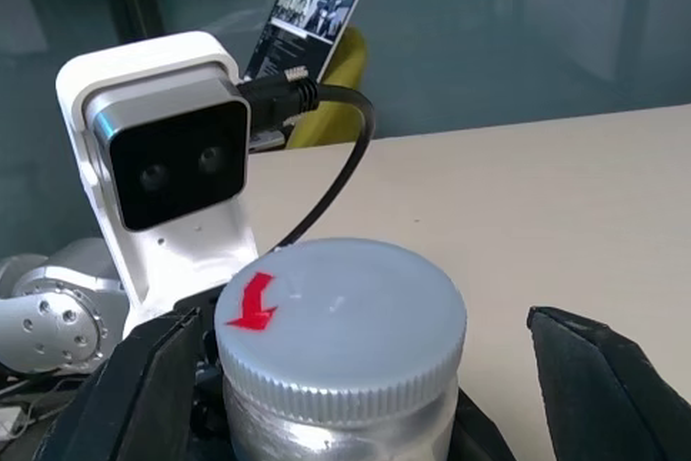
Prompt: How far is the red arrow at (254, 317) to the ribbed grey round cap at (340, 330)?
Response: 0.8 inches

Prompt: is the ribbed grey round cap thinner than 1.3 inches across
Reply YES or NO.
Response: NO

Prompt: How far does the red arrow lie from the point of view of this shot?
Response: 4.9 inches

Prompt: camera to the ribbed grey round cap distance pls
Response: 4.7 inches

